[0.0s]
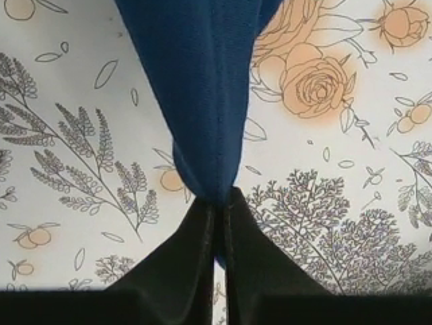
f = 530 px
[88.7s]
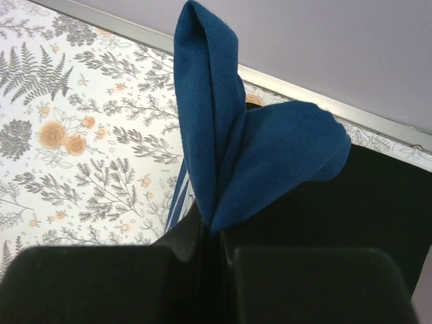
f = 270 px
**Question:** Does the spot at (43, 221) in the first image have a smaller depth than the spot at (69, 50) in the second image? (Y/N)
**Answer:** Y

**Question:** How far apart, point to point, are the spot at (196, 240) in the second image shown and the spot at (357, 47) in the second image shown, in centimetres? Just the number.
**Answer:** 30.1

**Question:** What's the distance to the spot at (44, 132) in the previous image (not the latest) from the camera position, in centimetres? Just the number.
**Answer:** 18.9

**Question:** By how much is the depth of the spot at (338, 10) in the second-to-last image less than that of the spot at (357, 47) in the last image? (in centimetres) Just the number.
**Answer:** 10.7

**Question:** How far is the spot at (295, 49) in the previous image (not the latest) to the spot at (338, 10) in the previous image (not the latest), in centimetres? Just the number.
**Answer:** 2.0

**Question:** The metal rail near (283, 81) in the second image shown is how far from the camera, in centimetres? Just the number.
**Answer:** 38.7

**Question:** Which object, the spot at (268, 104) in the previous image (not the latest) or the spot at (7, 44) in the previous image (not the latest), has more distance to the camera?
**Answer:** spot at (268, 104) in the previous image (not the latest)

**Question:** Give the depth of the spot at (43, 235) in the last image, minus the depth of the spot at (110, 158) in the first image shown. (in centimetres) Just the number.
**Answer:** 16.4

